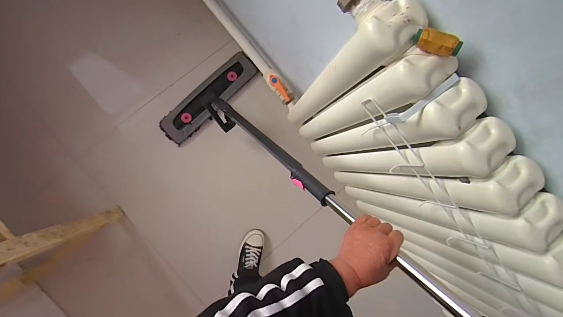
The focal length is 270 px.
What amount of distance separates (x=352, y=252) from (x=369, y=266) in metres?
0.030

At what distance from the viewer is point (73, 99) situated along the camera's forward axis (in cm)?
166.7

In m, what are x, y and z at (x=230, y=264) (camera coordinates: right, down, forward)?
(-0.200, 0.421, 1.084)

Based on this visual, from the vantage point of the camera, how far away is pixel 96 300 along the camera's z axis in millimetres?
1009

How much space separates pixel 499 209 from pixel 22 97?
2.093 m

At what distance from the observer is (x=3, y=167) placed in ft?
5.100

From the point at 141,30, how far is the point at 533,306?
1966 millimetres

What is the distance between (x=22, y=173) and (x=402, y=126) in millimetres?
2102

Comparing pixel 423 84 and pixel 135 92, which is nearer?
pixel 423 84

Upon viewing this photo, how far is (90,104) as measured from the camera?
1.727 meters

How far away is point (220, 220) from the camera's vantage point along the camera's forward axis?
111.8 cm

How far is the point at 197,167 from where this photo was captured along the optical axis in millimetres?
1127

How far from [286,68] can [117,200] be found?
84.4cm

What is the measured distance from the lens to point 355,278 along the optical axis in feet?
1.309

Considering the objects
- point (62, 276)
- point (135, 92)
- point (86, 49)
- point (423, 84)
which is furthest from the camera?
point (135, 92)

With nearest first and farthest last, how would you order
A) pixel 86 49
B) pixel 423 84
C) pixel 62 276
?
pixel 423 84
pixel 62 276
pixel 86 49

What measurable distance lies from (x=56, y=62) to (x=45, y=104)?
0.839 feet

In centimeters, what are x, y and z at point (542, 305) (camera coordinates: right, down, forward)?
(43.5, 24.5, 45.7)

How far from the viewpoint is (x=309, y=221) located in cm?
105.8

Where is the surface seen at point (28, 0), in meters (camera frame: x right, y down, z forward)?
(-1.190, -0.741, 1.289)

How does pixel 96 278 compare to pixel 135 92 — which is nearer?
pixel 96 278

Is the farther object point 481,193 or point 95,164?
point 95,164

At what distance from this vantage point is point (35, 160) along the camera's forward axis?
164.1cm
